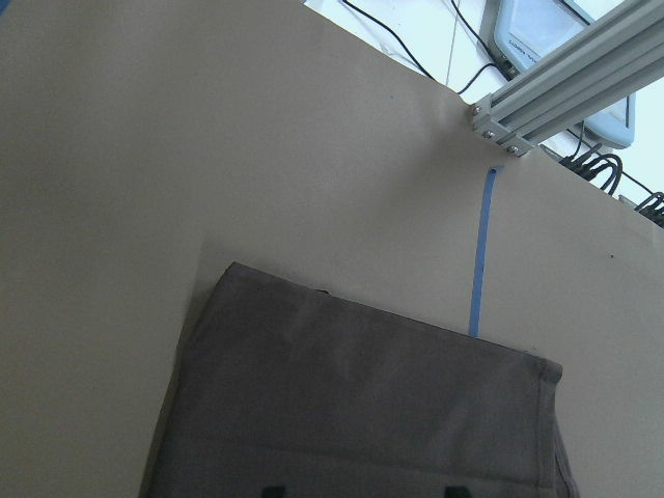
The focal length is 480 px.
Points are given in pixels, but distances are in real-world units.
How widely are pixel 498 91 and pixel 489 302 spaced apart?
0.196 metres

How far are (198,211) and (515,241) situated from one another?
0.301 metres

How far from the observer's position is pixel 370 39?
0.593 metres

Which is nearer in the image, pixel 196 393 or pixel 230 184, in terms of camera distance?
pixel 196 393

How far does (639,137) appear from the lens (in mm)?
830

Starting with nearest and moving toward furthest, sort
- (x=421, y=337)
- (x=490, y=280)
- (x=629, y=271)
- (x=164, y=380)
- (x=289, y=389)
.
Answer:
(x=164, y=380) → (x=289, y=389) → (x=421, y=337) → (x=490, y=280) → (x=629, y=271)

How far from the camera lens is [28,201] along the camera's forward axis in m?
0.275

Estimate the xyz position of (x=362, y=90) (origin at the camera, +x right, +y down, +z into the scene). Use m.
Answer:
(0.026, -0.140, 0.421)

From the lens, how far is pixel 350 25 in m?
0.582

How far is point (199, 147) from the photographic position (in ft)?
1.096

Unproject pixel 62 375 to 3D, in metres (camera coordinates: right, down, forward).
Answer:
(-0.146, 0.067, 0.260)

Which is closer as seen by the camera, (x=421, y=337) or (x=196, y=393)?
(x=196, y=393)

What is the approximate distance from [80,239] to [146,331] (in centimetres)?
6.7

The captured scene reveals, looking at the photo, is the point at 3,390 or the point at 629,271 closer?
the point at 3,390

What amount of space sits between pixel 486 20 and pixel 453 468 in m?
0.634

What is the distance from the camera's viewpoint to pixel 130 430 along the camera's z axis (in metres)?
0.269

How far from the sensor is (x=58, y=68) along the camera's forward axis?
30.2 centimetres

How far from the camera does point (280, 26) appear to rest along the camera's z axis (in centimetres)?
39.6

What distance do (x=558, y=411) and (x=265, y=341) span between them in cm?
28.5

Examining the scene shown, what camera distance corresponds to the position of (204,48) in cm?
35.7

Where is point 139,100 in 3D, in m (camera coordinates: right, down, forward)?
(-0.129, -0.101, 0.322)

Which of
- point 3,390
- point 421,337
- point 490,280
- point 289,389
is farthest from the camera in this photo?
point 490,280

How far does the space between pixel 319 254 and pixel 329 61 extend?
173 mm
